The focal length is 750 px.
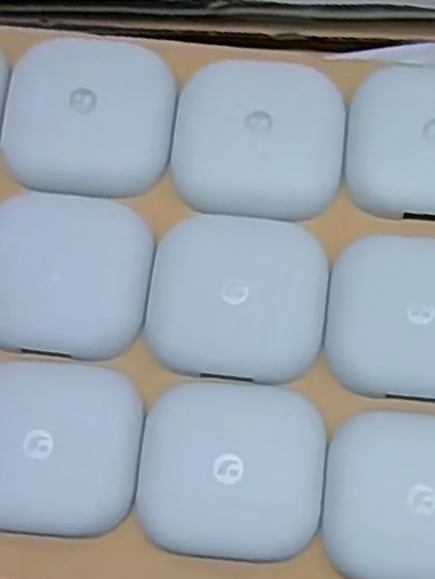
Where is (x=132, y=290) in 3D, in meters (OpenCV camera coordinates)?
(-0.032, 0.001, 0.295)

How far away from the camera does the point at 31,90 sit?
31.9cm

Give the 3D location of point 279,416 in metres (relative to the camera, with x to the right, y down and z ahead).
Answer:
(0.023, 0.048, 0.276)

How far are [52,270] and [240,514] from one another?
11.9cm

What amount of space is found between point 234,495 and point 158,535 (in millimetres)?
31

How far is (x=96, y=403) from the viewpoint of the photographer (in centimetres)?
28.4

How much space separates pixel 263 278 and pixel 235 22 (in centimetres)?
15.3

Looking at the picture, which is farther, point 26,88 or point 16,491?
point 26,88

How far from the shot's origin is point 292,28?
1.257ft

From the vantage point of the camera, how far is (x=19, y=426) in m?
0.283

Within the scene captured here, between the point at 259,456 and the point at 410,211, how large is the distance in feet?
0.369

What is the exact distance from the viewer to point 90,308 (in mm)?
294

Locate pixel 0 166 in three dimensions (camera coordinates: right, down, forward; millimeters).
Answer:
(-86, -48, 318)

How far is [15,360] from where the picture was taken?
0.954ft

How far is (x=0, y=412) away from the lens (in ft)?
0.934

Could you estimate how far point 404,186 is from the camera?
0.967 ft

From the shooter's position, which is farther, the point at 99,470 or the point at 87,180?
the point at 87,180

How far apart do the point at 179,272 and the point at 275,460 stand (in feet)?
0.268

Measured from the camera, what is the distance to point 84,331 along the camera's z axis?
292mm

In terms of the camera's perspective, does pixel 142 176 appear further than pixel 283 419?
Yes

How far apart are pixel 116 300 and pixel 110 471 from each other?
6.5cm
